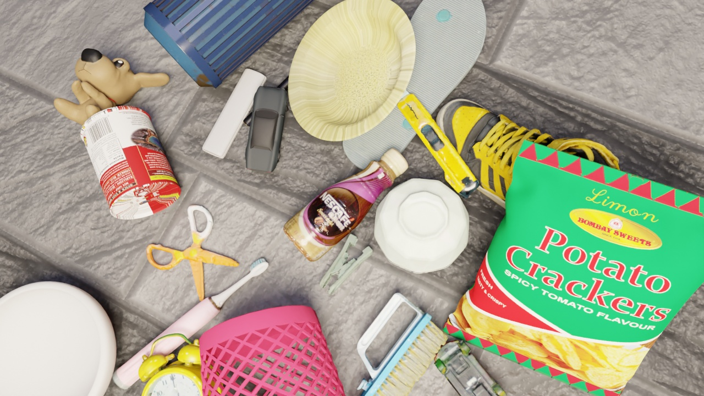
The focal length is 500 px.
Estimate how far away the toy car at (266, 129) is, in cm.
65.0
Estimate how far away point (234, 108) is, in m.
0.68
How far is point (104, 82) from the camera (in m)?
0.62
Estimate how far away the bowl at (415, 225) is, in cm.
59.2
